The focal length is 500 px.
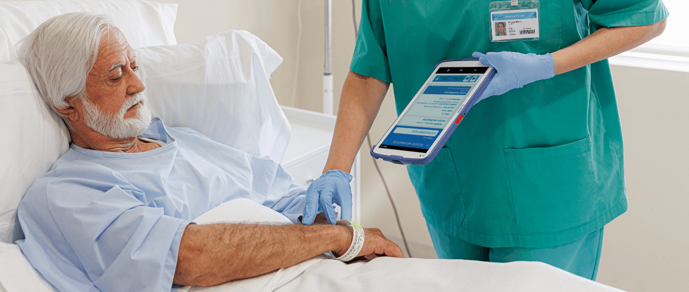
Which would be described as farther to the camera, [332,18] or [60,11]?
[332,18]

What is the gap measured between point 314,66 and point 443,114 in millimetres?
1667

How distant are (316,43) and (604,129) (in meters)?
1.66

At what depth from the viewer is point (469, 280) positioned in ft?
2.95

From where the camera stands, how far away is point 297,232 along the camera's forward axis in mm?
1027

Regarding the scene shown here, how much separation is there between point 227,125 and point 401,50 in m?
0.65

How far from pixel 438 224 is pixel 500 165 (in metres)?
0.21

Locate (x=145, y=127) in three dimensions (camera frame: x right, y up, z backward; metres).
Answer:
(-0.49, 0.05, -1.22)

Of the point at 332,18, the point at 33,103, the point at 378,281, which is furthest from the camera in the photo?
the point at 332,18

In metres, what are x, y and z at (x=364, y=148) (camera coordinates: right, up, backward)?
(0.10, -0.01, -2.52)

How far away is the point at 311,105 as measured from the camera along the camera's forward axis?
2.60 meters

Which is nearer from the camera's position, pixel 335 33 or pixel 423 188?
pixel 423 188

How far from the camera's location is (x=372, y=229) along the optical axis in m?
1.24

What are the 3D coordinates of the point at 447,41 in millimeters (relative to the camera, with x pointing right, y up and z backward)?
(213, 217, -1028)

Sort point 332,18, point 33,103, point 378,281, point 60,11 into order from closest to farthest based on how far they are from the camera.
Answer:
1. point 378,281
2. point 33,103
3. point 60,11
4. point 332,18

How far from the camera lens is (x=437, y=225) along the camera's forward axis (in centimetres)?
114

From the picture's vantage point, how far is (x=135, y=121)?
1.19 meters

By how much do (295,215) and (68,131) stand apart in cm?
58

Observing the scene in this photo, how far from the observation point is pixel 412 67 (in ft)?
3.51

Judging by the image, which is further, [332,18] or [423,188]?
[332,18]

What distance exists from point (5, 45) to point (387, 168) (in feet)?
5.47

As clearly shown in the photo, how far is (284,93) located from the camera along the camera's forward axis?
2500 mm

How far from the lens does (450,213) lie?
3.59 feet
